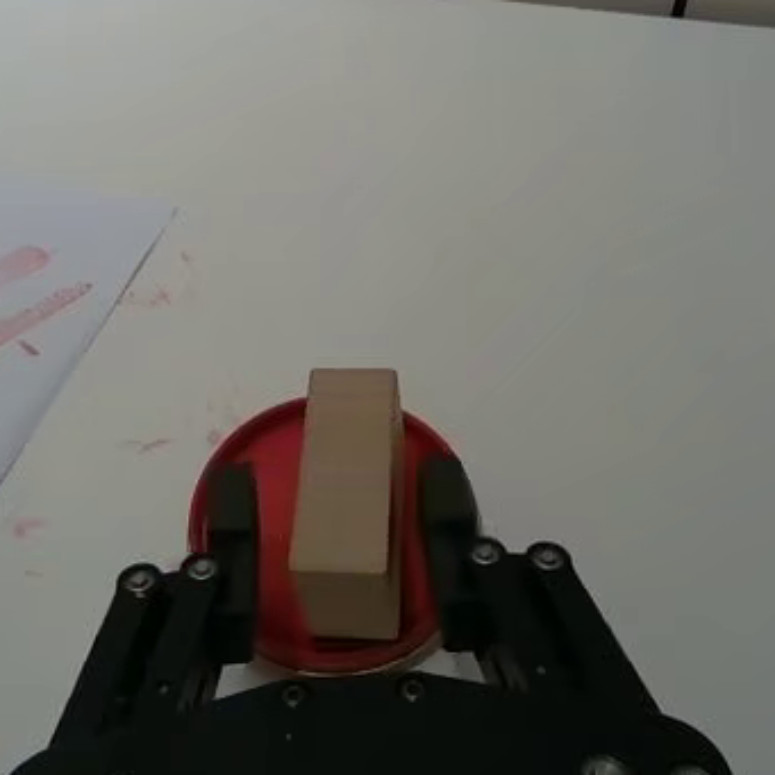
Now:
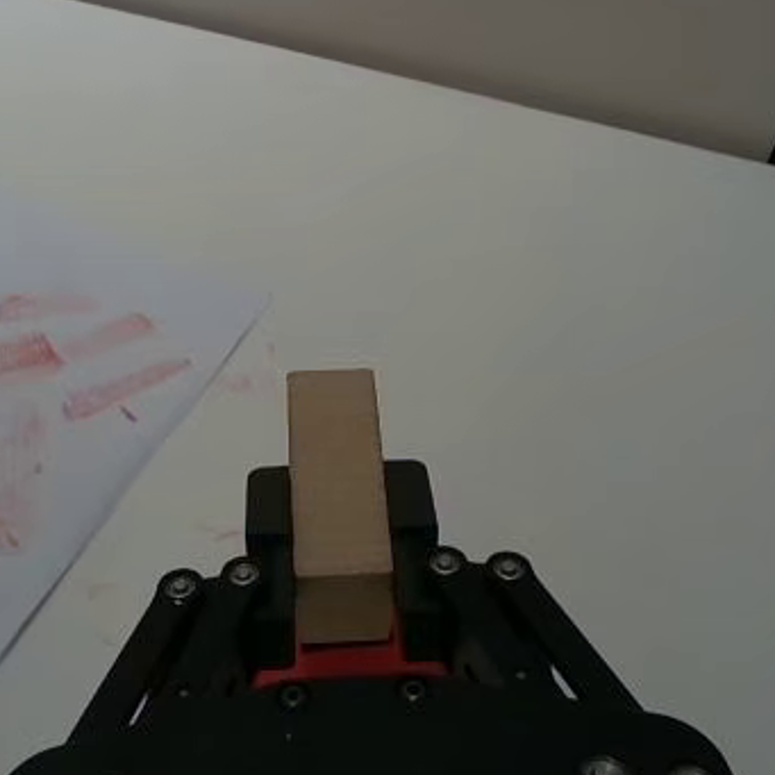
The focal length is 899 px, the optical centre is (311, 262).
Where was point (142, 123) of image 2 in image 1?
[15, 57]
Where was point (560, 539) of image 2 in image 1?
[506, 407]
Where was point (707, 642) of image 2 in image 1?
[671, 484]
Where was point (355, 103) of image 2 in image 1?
[242, 10]
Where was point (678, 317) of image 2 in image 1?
[600, 174]
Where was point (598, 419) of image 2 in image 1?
[531, 283]
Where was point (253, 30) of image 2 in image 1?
out of view
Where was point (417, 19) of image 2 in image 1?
out of view
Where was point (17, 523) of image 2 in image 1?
out of view
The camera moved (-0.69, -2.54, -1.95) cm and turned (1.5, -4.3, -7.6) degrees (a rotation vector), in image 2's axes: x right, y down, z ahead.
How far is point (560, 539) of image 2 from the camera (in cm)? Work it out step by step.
Match in image 1: (506, 407)
Lens distortion: small
Without the rotation = (506, 407) rotated by (-1.5, 4.3, 7.6) degrees = (556, 464)
Shift in y = 464 - 539 = -75 px
Pixels from centre = 464 - 262 = 202 px
Depth = (focal length * move down - pixels from centre * move ahead) / shift = (899 * (-2.54) - 202 * (-1.95)) / (-75) = (-2283.46 - (-393.9)) / (-75) = -1889.56 / (-75) = 25.2 cm
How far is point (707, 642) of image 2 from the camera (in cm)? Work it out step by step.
Match in image 1: (671, 484)
Lens distortion: small
Without the rotation = (671, 484) rotated by (-1.5, 4.3, 7.6) degrees = (719, 569)
Shift in y = 569 - 642 = -73 px
Pixels from centre = 569 - 262 = 307 px
Depth = (focal length * move down - pixels from centre * move ahead) / shift = (899 * (-2.54) - 307 * (-1.95)) / (-73) = (-2283.46 - (-598.65)) / (-73) = -1684.81 / (-73) = 23.1 cm
